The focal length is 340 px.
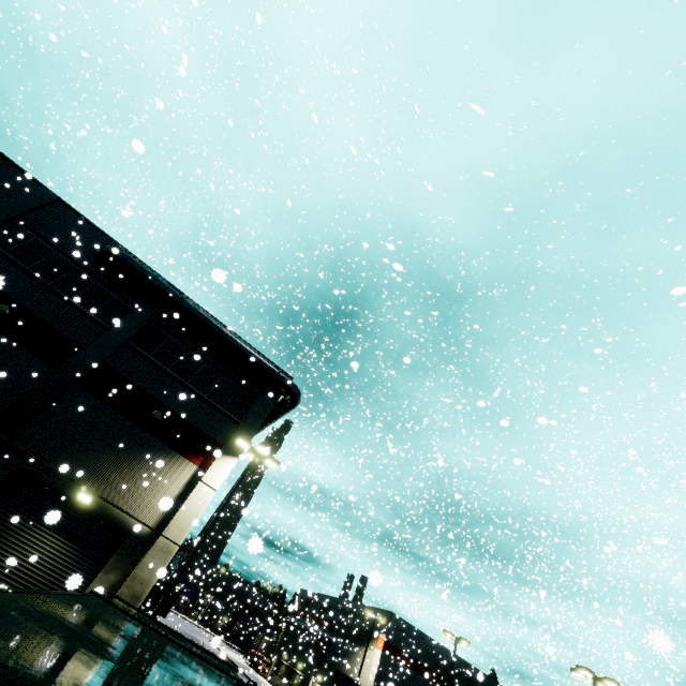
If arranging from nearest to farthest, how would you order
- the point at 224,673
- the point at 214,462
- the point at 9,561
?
the point at 224,673 < the point at 9,561 < the point at 214,462

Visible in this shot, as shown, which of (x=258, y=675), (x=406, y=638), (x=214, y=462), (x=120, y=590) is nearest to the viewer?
(x=120, y=590)

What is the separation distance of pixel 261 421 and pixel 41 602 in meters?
17.0

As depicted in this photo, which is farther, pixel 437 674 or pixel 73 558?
pixel 437 674

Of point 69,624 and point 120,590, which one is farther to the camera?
point 120,590

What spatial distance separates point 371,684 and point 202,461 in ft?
110

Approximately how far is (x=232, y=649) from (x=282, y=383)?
73.3m

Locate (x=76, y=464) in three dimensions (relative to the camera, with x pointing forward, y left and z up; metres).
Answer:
(14.30, 11.10, -5.07)

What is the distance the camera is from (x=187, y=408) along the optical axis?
17.5 metres

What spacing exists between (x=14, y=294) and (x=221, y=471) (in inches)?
492

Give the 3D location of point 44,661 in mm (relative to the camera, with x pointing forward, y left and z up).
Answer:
(1513, 1317, -1406)

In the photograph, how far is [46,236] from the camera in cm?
1750

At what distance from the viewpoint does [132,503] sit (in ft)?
48.3

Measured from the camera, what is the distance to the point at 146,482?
9648mm

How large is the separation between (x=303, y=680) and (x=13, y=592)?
182ft

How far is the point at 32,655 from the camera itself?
1.51 meters

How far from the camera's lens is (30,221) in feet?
57.1

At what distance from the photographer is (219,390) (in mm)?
18859

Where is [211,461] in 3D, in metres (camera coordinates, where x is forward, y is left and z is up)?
(17.03, 6.52, -5.88)

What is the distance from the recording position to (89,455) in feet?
48.1

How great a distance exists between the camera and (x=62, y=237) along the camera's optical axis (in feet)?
58.6

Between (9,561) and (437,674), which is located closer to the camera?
(9,561)

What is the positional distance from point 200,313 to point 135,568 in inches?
462
